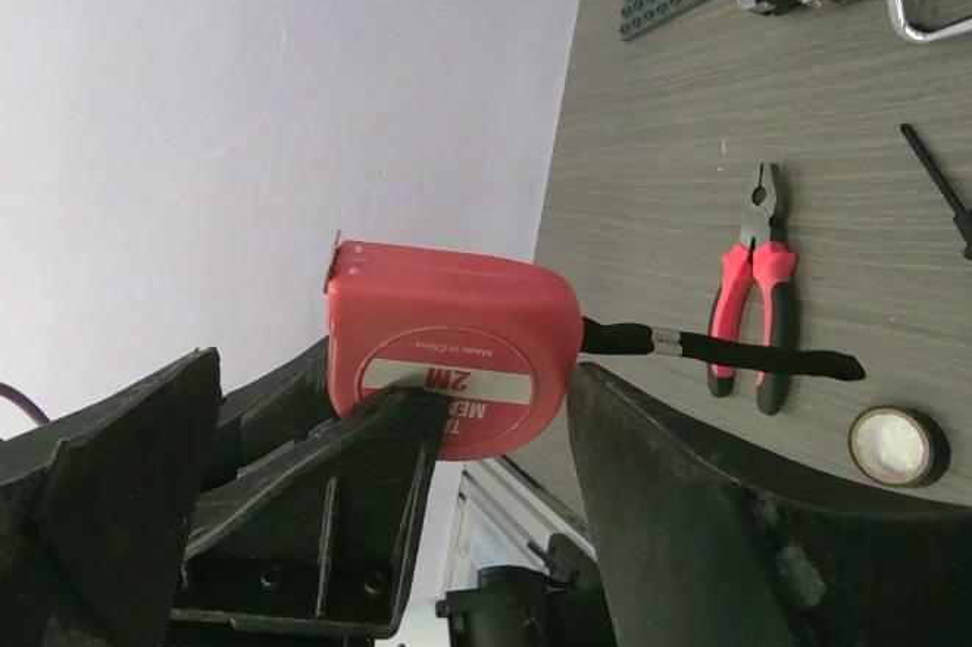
Prompt: Packing a shelf left to right in the order shown in the photo, does the pliers located at (760,262) go in after or before the tape measure located at (453,322)?
Response: after

Prompt: Is the sign of range_to(the tape measure located at (453,322)) minus range_to(the pliers located at (760,262)) positive or negative?
Response: negative

Prompt: To get the tape measure located at (453,322) sliding away from the pliers located at (760,262), which side of it do I hit, right or left, camera view?
Response: right

Prompt: Is `depth(the pliers located at (760,262)) - depth(the tape measure located at (453,322))` positive or negative?
Response: positive

